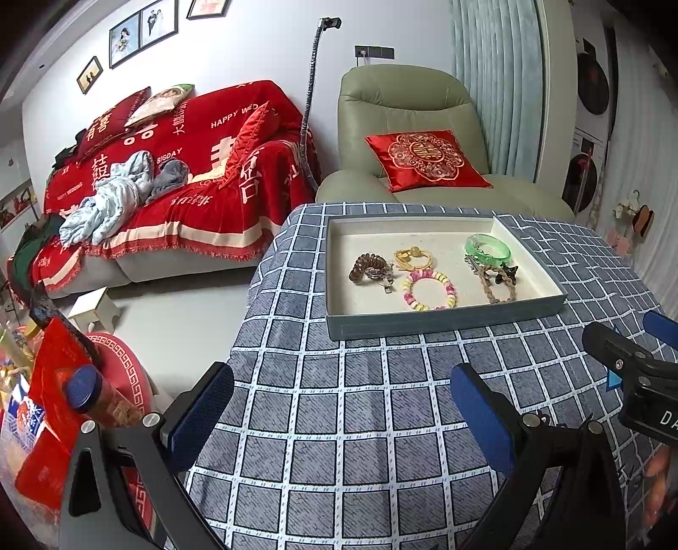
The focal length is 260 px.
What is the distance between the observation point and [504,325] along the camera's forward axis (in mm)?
246

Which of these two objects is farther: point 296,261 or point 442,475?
point 296,261

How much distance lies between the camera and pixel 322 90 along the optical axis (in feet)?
4.178

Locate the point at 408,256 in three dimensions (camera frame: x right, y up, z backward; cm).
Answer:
(8.7, 4.3, -33.5)

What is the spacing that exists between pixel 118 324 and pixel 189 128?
1.174 meters

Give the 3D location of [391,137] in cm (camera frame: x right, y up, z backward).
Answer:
(20.8, 64.2, -96.0)

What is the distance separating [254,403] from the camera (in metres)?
0.199

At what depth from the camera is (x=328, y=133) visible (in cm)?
143.7

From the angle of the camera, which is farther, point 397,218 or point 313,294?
point 397,218

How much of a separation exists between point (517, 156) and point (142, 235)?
1.759 metres

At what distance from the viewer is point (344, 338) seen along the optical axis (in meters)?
0.247

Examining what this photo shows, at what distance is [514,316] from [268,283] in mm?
294

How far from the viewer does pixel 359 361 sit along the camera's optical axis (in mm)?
231

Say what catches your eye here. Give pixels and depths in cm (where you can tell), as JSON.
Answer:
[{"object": "green bangle", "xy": [487, 248]}, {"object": "green armchair", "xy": [424, 106], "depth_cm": 102.1}, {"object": "brown coil hair tie", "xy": [365, 265]}, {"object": "pink-and-yellow bead bracelet", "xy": [430, 290]}, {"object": "shallow grey-green tray", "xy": [441, 328], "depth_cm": 24.4}, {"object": "braided brown bracelet", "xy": [498, 288]}]

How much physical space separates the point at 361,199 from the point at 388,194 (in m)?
0.129

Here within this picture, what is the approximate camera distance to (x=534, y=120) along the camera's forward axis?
0.781 m

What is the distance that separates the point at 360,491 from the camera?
0.143 meters

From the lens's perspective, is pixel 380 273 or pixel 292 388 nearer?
pixel 292 388
